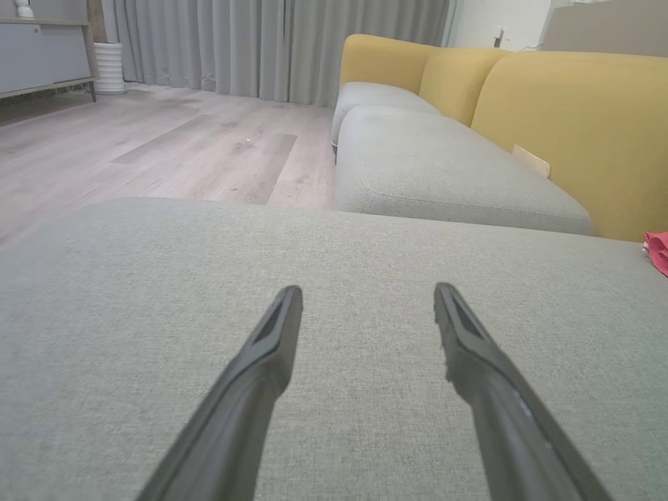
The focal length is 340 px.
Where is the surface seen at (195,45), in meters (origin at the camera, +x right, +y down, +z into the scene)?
(-1.320, -1.968, 3.406)

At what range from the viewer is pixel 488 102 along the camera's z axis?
1.418 meters

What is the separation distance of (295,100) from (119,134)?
6.799 ft

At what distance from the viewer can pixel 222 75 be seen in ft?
11.553

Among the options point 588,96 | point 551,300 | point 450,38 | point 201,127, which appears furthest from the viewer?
point 450,38

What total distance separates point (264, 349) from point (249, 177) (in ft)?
5.258

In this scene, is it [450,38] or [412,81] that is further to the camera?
[450,38]

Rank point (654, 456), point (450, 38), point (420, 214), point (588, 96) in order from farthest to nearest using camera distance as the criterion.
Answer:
point (450, 38) → point (588, 96) → point (420, 214) → point (654, 456)

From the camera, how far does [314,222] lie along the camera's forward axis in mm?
429

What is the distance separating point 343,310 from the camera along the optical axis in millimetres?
279

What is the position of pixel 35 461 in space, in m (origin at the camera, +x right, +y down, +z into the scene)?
(-0.154, 0.109, 0.174)

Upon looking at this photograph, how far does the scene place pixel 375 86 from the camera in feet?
7.828

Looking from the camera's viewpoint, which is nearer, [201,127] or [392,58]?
[201,127]

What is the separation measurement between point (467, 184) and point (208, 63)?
11.772 ft

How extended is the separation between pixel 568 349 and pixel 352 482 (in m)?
0.205

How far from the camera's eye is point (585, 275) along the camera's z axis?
14.11 inches

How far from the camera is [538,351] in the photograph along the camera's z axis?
9.94 inches

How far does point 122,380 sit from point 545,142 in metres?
1.159

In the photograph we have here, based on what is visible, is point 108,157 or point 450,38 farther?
point 450,38

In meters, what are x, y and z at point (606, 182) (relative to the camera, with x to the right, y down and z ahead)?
(0.630, -0.159, 0.726)

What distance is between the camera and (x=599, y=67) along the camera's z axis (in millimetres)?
823

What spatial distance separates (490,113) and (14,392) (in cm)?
159.6

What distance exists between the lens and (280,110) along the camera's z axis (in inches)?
124.37
